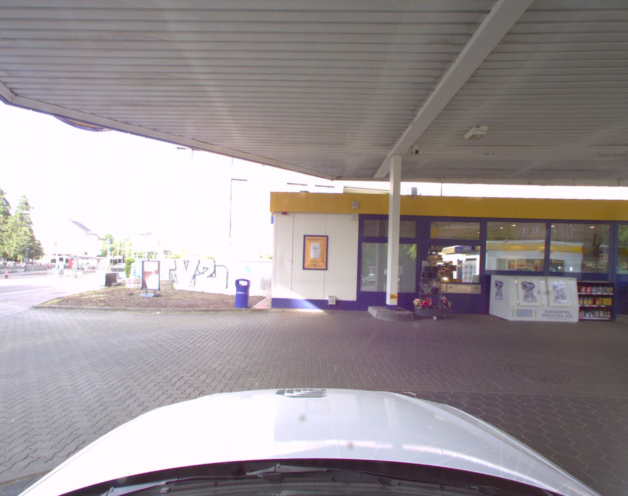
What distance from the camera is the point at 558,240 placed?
14769 millimetres

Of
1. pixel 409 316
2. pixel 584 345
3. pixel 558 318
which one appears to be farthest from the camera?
pixel 558 318

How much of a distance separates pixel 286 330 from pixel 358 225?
13.8 feet

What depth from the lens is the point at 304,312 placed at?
29.3 feet

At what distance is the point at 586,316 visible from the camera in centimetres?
893

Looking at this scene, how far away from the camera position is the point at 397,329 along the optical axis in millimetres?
6941

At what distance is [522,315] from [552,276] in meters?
1.58

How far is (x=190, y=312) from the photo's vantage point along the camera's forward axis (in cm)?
917

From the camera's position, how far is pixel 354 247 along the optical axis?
9.43 meters

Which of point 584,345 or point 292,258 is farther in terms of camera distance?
point 292,258

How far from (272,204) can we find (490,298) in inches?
279

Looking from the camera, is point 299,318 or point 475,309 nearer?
point 299,318

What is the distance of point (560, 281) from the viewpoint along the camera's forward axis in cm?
862

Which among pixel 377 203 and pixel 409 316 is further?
pixel 377 203

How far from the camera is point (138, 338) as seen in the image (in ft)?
20.2

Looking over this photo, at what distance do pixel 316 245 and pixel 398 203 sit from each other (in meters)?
2.61

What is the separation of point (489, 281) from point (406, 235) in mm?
2826

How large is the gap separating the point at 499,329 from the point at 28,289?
25.6 metres

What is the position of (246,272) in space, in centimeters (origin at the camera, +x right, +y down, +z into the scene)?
(-335, 120, 1472)

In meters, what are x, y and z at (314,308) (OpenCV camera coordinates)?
(-0.01, 1.84, 9.28)

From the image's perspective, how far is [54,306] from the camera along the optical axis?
33.5ft

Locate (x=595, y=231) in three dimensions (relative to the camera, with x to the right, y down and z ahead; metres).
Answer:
(10.28, -0.54, 11.92)

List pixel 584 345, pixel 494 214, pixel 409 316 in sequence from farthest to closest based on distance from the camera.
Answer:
pixel 494 214
pixel 409 316
pixel 584 345
